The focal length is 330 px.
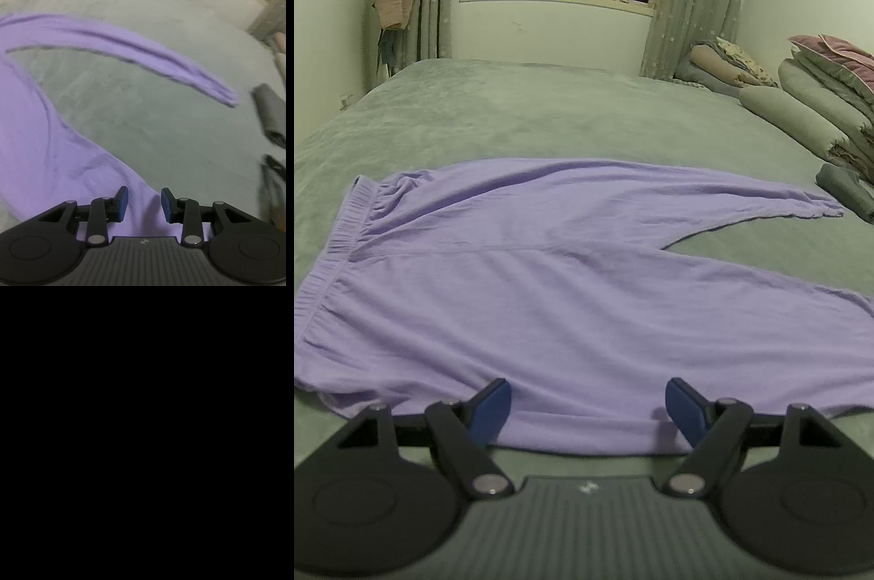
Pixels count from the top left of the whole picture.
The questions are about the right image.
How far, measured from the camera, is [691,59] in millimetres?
1853

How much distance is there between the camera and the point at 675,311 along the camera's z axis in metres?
0.213

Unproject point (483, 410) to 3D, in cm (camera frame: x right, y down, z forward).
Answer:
(-3.6, 4.2, 10.9)

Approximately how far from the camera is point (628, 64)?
206.2 centimetres

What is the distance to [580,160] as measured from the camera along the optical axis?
13.78 inches

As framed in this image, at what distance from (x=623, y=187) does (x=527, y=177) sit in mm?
95

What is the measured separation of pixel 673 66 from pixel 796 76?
1.307 meters

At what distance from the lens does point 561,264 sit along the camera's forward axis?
22.9 cm

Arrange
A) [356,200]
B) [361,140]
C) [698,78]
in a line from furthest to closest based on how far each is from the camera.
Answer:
[698,78] → [361,140] → [356,200]

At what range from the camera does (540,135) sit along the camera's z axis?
42.3 centimetres

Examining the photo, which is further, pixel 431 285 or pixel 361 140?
pixel 361 140

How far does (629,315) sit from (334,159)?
0.413 m

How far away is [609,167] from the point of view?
35.7 cm

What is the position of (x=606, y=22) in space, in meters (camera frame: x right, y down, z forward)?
(0.150, -1.923, 1.801)

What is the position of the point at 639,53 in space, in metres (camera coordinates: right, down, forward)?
(0.403, -1.786, 2.013)

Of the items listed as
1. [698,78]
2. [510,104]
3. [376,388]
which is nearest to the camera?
[376,388]

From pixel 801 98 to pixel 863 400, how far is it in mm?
1296

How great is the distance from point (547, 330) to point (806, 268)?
0.913ft

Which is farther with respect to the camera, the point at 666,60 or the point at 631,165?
the point at 666,60

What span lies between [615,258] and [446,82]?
32.31 inches

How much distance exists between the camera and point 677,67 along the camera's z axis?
6.517 ft

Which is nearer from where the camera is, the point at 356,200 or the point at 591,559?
the point at 591,559

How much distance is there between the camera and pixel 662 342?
193 millimetres
